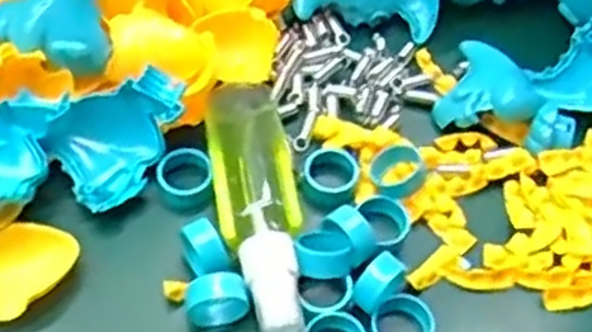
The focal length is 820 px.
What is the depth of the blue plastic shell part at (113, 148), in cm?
36.8
